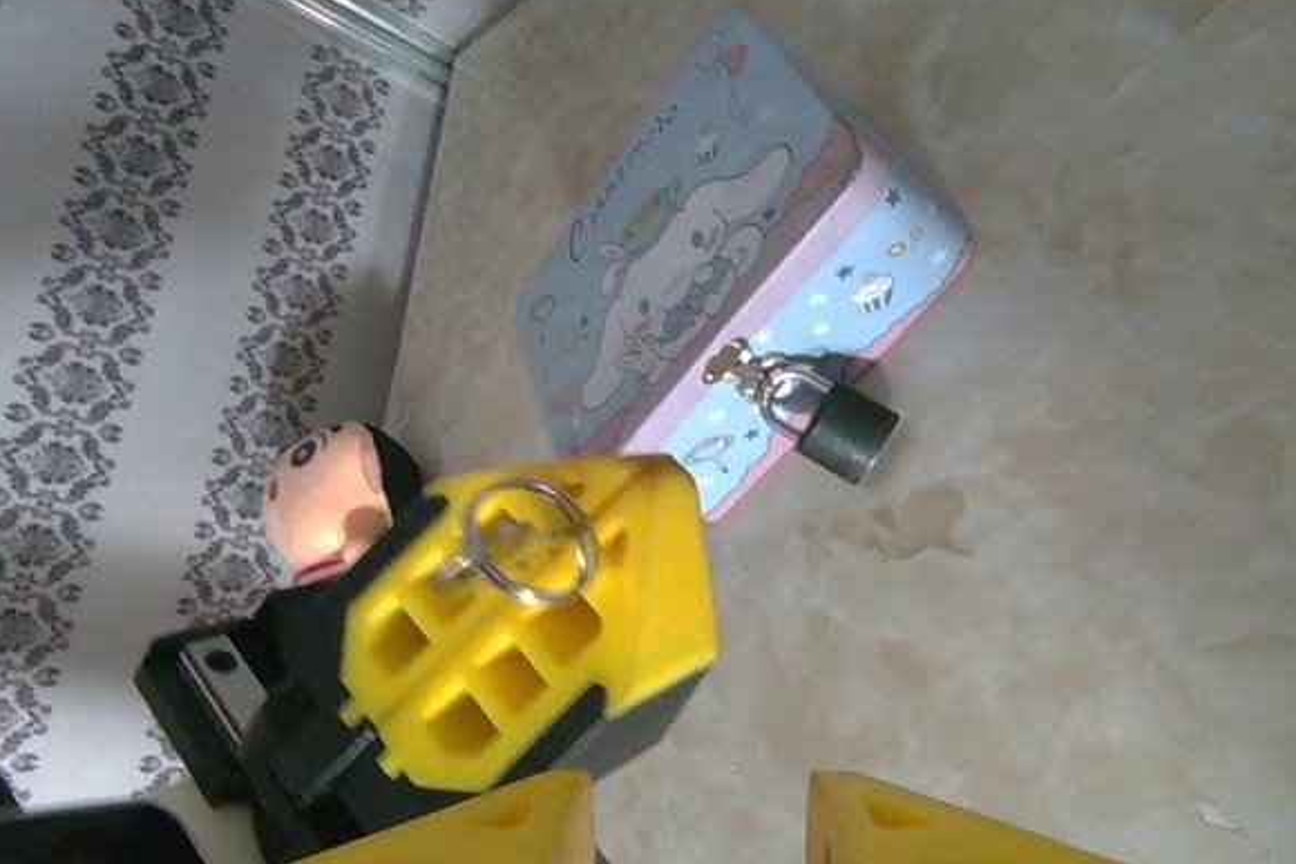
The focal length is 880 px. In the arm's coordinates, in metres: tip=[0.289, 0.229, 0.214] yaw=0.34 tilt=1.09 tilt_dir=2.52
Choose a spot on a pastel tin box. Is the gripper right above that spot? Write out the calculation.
Pastel tin box: pixel (675, 231)
Going straight down, the gripper lands at: (1287, 805)
Offset right in the image ≈ -0.142 m
Offset up in the image ≈ 0.213 m
Image right, in the arm's axes = (cos(yaw), sin(yaw)) = (cos(0.34), sin(0.34)) = (0.943, 0.333)
Image up, in the arm's axes = (-sin(yaw), cos(yaw)) = (-0.333, 0.943)
Move = offset right × image right + offset up × image up = -0.142 × (0.943, 0.333) + 0.213 × (-0.333, 0.943) = (-0.205, 0.154) m
Target = tip + move = (0.289, 0.229) + (-0.205, 0.154) = (0.084, 0.383) m
Length of the move = √((-0.205)² + 0.154²) = 0.256 m
Lined up (within 0.02 m)? 0.256 ≥ 0.02, so no
